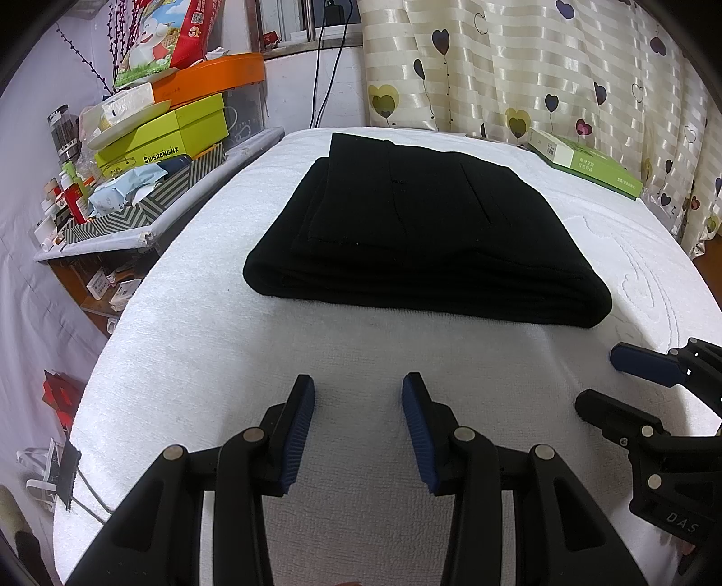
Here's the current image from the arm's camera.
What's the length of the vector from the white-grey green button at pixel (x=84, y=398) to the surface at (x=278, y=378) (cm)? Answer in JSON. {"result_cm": null}
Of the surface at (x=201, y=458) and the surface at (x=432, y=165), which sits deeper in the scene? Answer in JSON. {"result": "surface at (x=432, y=165)"}
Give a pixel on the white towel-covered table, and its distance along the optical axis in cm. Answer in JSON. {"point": [189, 342], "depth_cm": 14.2}
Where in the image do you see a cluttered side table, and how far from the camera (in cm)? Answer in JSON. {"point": [151, 229], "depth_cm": 27.1}
